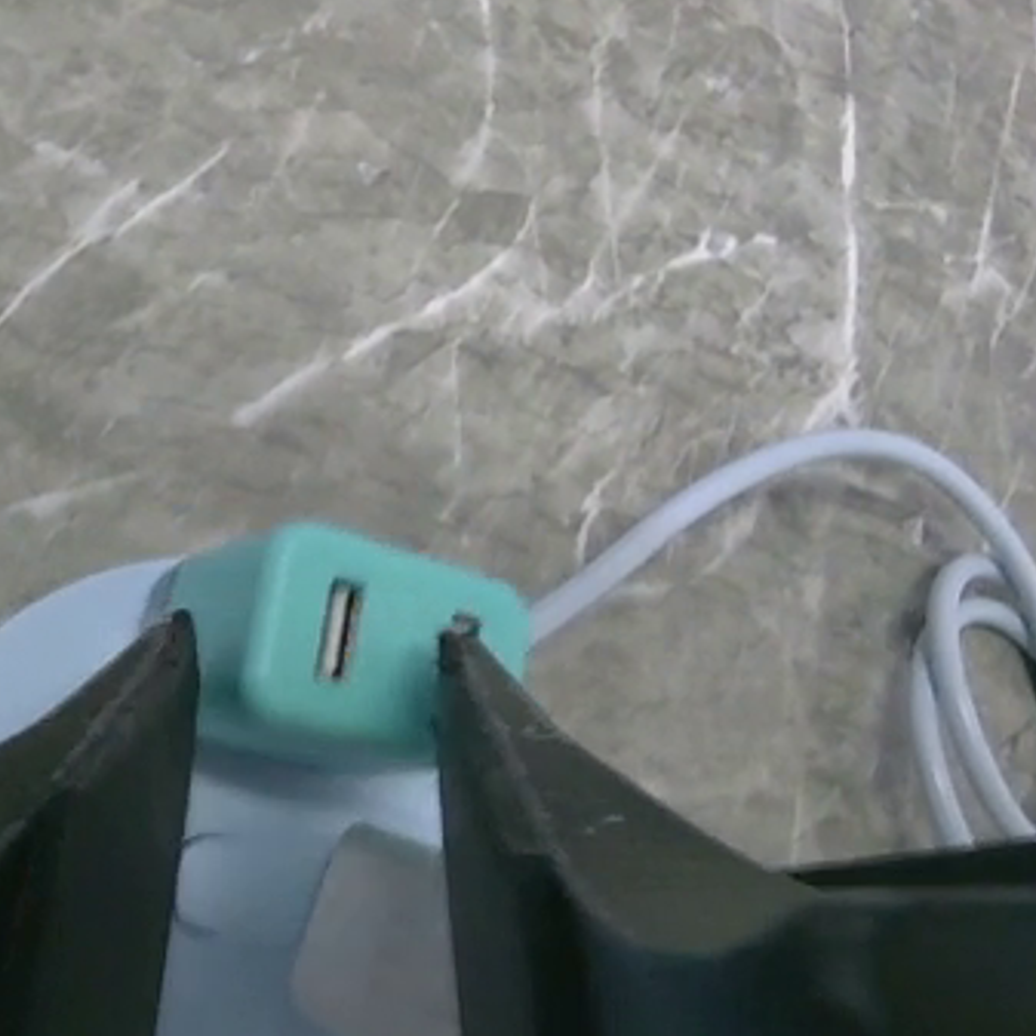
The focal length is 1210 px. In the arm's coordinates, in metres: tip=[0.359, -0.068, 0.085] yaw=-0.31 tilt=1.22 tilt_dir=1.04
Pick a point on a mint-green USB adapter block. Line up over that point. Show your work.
Mint-green USB adapter block: pixel (318, 619)
Spot straight below the gripper: (317, 654)
Gap right in the image ≈ -0.001 m
Gap up in the image ≈ 0.004 m
Image right, in the arm's axes = (cos(yaw), sin(yaw)) = (cos(-0.31), sin(-0.31)) = (0.952, -0.305)
Image up, in the arm's axes = (-sin(yaw), cos(yaw)) = (0.305, 0.952)
Move = gap right × image right + gap up × image up = -0.001 × (0.952, -0.305) + 0.004 × (0.305, 0.952) = (0.000, 0.004) m
Goal = tip + move = (0.359, -0.068) + (0.000, 0.004) = (0.359, -0.064) m
Distance to move = √(0.000² + 0.004²) = 0.004 m
Lined up before moving (within 0.02 m)? 0.004 < 0.02, so yes
